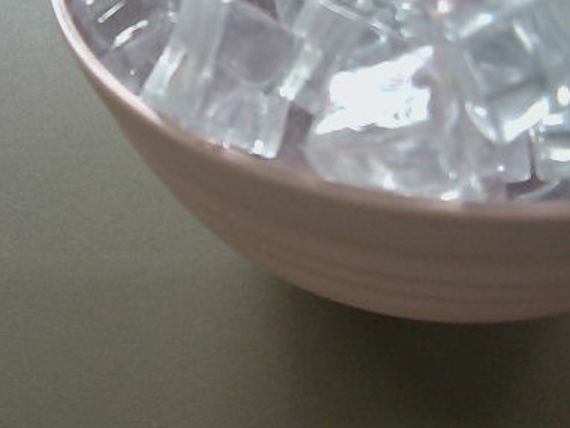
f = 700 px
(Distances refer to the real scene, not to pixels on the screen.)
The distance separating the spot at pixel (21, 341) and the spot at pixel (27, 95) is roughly 10.7 centimetres.
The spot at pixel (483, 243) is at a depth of 11.7 centimetres.
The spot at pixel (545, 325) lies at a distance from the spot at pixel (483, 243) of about 11.5 centimetres.
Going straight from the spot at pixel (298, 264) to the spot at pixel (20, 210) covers 14.0 centimetres.
